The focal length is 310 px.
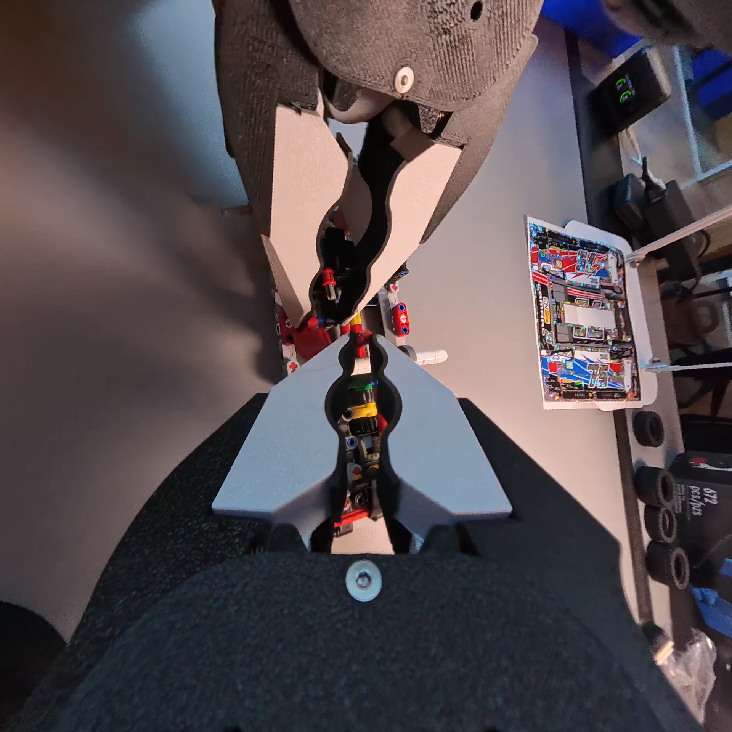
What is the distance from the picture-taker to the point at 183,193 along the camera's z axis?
7.02 inches

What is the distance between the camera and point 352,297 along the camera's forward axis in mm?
163

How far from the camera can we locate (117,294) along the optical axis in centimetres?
15.7

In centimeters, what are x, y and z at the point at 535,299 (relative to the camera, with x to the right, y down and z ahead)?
(17.4, -6.9, 31.7)

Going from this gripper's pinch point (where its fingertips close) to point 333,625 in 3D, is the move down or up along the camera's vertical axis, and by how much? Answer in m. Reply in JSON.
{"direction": "down", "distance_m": 0.052}

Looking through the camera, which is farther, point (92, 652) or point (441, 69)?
point (441, 69)

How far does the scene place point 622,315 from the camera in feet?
1.208

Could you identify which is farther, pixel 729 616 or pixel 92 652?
pixel 729 616

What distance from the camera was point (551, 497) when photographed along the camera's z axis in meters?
0.067

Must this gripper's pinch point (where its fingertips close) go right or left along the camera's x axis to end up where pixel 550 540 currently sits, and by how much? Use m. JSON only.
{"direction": "right", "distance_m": 0.035}

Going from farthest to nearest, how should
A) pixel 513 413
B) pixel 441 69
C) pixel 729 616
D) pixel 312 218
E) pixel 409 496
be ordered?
pixel 729 616 > pixel 513 413 > pixel 312 218 > pixel 441 69 > pixel 409 496

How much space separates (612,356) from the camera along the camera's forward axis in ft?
1.156

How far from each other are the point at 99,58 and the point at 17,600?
26.8 cm

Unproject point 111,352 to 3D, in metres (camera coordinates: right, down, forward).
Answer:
(-0.127, -0.007, 0.153)

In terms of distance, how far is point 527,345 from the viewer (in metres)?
0.303

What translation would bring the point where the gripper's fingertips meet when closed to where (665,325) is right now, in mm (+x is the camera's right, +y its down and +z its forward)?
(1473, -187, 1358)

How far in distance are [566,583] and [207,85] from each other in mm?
289

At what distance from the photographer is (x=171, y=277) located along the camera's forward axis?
16.9cm

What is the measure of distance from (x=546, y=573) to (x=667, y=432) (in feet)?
1.707

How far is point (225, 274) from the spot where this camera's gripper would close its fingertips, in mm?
97

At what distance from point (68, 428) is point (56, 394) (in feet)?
0.054

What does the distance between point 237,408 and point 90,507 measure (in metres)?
0.075

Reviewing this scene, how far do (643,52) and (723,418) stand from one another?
1.830 m

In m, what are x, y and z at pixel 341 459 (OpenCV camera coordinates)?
(-0.006, 0.023, 0.075)

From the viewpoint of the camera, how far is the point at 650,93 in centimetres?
41.9

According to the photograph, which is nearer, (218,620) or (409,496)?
(218,620)

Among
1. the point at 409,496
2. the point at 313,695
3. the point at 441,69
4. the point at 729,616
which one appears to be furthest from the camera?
the point at 729,616
